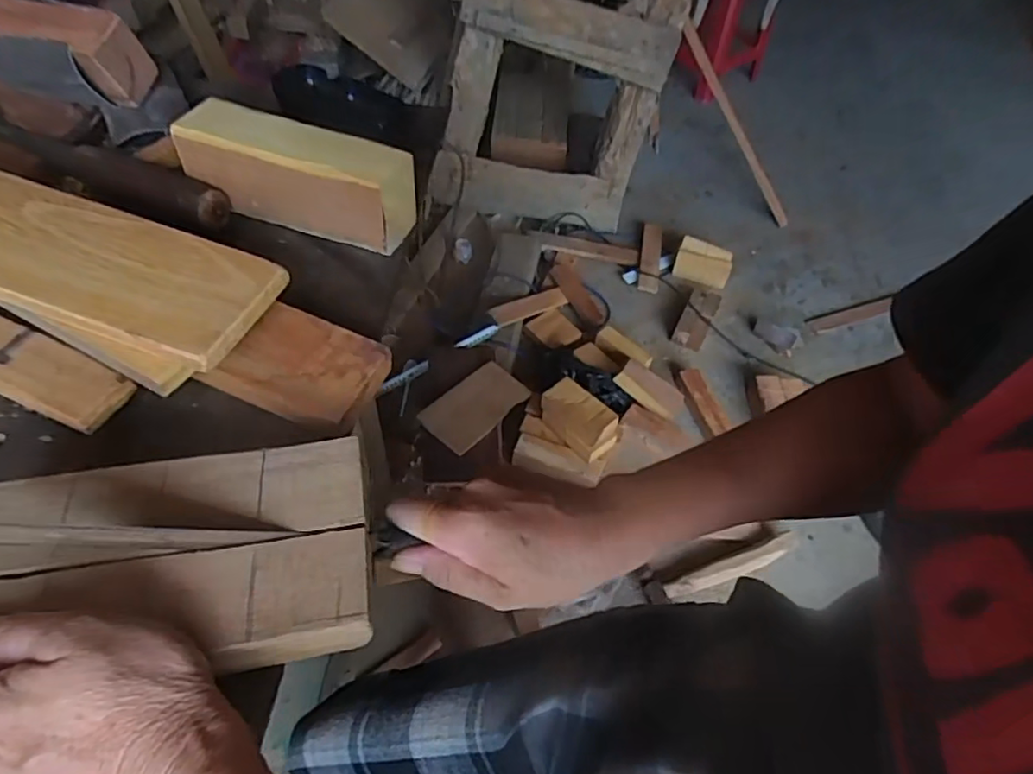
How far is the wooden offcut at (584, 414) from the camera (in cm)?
117.9
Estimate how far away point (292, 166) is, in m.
0.439
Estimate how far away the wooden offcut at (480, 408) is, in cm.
120.2
